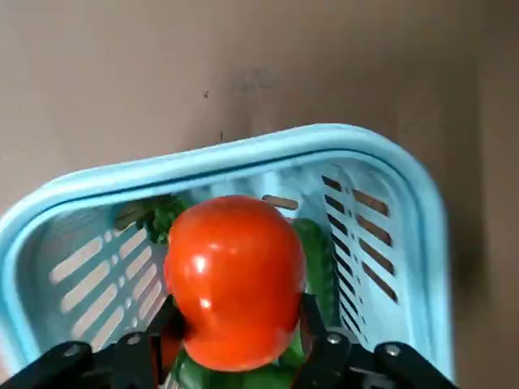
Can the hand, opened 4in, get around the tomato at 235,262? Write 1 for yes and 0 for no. 1
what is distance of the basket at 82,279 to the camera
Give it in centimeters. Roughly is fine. Around 18cm.
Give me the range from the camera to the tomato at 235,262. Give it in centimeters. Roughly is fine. Estimated at 13cm.
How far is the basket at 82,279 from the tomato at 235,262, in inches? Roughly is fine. approx 4in
